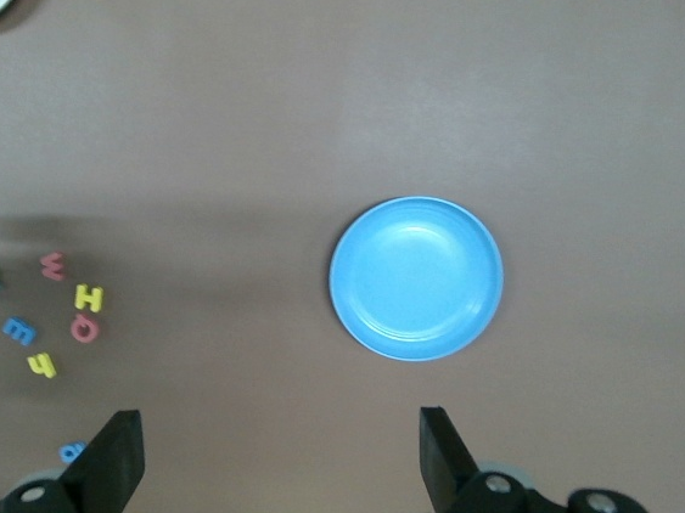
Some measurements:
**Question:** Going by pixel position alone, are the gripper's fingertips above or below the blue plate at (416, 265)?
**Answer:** Below.

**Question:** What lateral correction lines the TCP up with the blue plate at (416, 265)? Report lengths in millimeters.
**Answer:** Right: 139 millimeters.

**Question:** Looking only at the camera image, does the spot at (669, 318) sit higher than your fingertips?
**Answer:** Yes.

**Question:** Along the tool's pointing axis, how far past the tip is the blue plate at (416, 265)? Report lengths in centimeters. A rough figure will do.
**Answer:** About 40 centimeters.

